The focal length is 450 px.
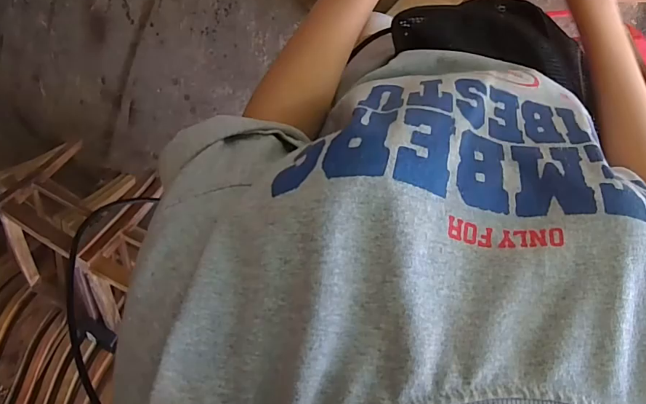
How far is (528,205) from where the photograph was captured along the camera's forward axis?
0.710 ft

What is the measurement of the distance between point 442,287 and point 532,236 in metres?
0.057

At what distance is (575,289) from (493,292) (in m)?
0.041

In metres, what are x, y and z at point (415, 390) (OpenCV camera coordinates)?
(0.032, 0.076, 0.163)

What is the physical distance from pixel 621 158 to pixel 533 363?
0.251m

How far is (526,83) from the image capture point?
0.995ft

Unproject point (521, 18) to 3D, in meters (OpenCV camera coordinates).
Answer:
(0.179, -0.167, 0.353)

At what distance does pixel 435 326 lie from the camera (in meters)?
0.178

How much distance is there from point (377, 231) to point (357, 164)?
0.033 meters

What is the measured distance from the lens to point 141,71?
143.4 centimetres

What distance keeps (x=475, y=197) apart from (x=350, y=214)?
0.068 m

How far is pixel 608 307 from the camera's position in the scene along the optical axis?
174 millimetres

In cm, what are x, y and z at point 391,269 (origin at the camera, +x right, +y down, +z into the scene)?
(2.8, 2.9, 18.5)

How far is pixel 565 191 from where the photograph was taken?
0.702 feet

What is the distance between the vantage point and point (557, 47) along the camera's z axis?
0.353 metres

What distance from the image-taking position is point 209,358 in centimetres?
18.1

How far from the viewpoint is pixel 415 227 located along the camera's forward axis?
0.639ft

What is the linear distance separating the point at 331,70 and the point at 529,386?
28.0 cm
